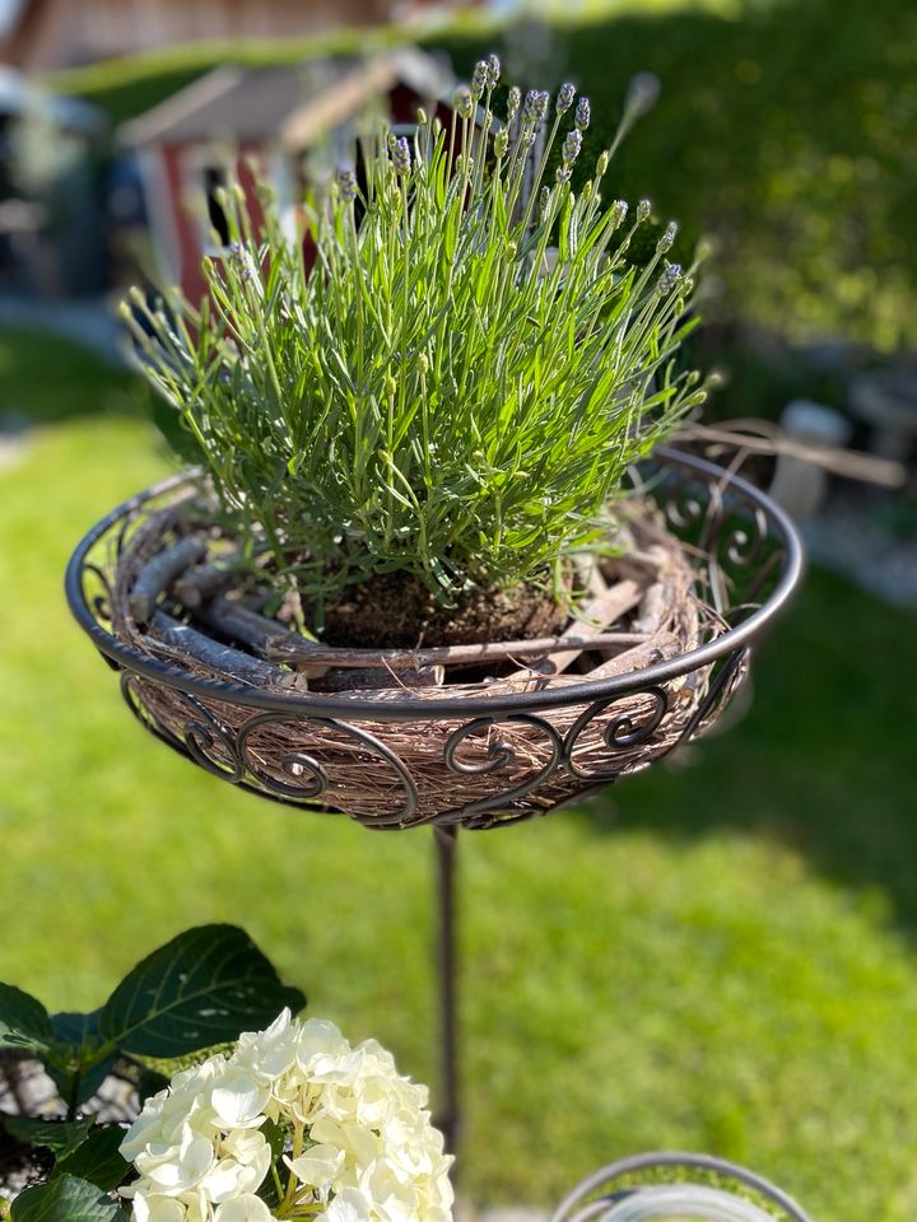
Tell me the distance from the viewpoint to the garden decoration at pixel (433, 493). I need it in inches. 30.2 in
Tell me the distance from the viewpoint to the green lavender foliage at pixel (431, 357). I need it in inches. 30.1 in
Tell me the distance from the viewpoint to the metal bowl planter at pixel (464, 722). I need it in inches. 30.0 in
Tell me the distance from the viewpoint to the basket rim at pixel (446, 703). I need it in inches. 27.9 in
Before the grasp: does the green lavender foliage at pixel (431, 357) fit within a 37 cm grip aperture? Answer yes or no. Yes
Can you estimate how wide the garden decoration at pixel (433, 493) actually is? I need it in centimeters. 32.2 cm
